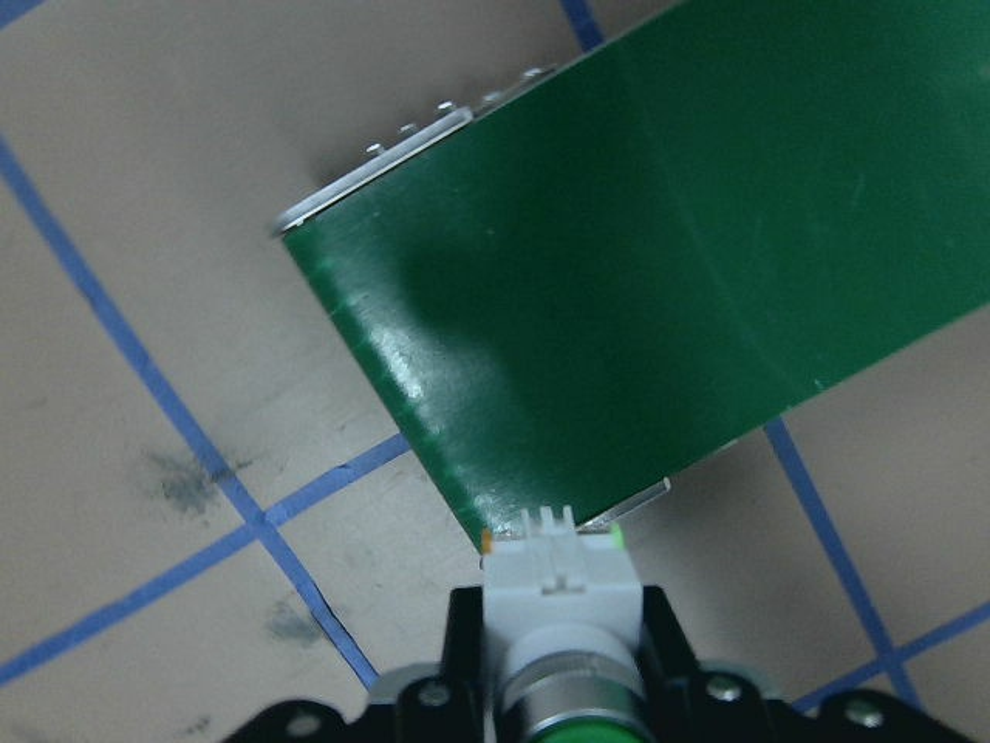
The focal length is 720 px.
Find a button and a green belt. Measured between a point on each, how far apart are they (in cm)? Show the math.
Button: pixel (560, 596), depth: about 13.9 cm
Green belt: pixel (650, 263), depth: about 26.0 cm
Gap in the image plane: about 9.2 cm
Depth gap = 26.0 - 13.9 = 12.1 cm
Straight-line distance = sqrt(gap in the image plane^2 + depth gap^2) = sqrt(9.2^2 + 12.1^2) = 15.2 cm
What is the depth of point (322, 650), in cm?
37.0
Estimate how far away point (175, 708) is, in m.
0.374
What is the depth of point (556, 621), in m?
0.140
